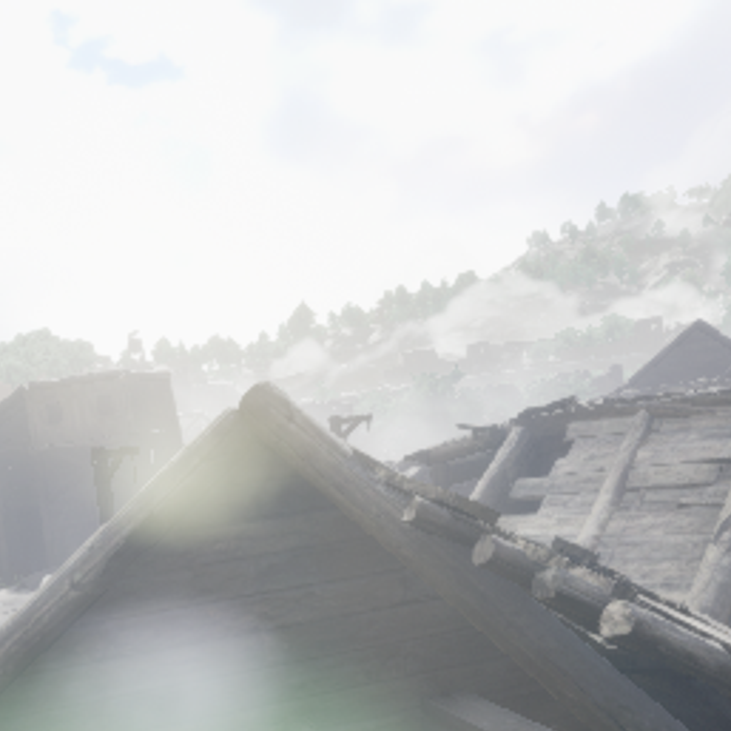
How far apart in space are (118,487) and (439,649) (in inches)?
1446

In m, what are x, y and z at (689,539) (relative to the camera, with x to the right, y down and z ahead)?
(4.84, 2.81, 14.96)

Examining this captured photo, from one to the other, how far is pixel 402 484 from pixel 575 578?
2085 mm

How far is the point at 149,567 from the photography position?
790 centimetres

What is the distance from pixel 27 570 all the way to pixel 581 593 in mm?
45325

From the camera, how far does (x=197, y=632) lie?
8.02m

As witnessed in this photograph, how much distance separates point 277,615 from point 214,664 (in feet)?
2.49

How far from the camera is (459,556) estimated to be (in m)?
7.27

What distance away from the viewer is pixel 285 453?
26.2ft

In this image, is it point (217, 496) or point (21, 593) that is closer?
point (217, 496)

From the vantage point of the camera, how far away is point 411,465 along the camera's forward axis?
45.3 metres

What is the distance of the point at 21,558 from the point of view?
46056 millimetres

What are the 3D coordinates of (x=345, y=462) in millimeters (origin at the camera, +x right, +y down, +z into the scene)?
(-181, 849, 7771)

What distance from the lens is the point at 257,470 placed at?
8.46 metres

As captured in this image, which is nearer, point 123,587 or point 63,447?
point 123,587

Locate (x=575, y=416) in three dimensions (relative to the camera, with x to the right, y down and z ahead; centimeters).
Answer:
(400, 122, 1939)

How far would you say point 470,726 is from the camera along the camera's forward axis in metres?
8.10

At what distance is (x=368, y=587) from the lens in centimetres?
881

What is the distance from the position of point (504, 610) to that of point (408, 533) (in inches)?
37.5

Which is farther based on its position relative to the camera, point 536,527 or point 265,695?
point 536,527

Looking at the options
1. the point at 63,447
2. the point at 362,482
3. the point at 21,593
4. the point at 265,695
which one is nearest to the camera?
the point at 362,482

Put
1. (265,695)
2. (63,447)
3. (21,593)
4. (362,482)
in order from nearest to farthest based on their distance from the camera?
1. (362,482)
2. (265,695)
3. (21,593)
4. (63,447)

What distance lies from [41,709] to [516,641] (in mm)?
4083
